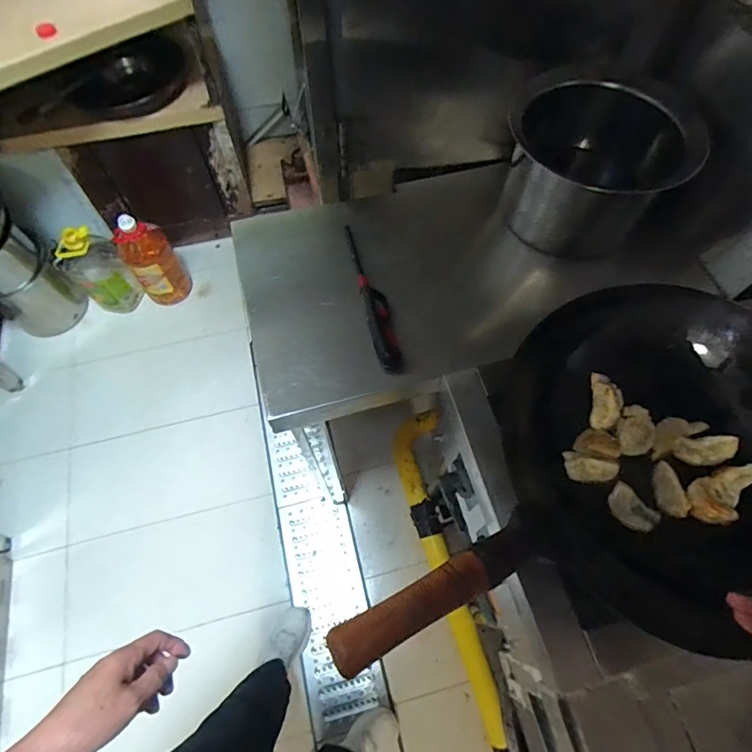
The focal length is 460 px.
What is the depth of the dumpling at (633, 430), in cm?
60.7
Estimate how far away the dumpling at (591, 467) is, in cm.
57.6
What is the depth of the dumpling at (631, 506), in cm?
55.0
